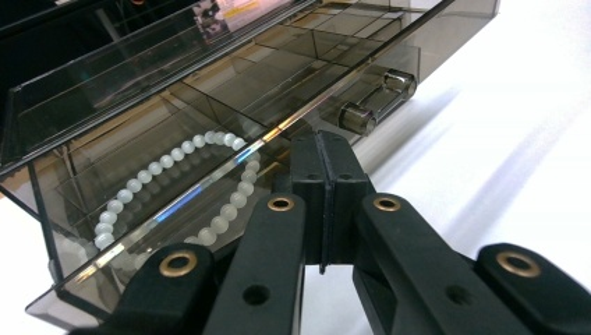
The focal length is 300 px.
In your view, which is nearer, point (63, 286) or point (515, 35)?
point (63, 286)

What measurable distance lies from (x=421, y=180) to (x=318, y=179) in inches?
4.92

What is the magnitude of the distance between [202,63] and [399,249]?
11.6cm

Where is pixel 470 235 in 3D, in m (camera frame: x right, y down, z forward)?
(0.089, 0.034, 0.153)

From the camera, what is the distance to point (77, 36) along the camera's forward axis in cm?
136.0

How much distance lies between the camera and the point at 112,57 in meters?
0.214

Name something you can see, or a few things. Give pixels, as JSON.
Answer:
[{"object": "smoky box", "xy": [209, 105]}]

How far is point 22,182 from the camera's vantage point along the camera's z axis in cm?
10.7

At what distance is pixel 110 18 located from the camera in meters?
1.293

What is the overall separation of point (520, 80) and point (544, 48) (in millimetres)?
54

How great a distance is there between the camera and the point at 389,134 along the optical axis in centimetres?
22.5

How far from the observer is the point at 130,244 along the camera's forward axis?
3.16 inches

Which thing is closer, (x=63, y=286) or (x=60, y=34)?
(x=63, y=286)

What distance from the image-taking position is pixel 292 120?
0.110m

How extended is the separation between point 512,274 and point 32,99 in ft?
0.834

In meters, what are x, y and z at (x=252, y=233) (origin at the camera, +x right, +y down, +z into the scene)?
(-0.009, 0.014, 0.066)

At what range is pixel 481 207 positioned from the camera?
0.533ft

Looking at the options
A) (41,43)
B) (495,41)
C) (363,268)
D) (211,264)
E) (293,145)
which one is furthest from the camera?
(41,43)
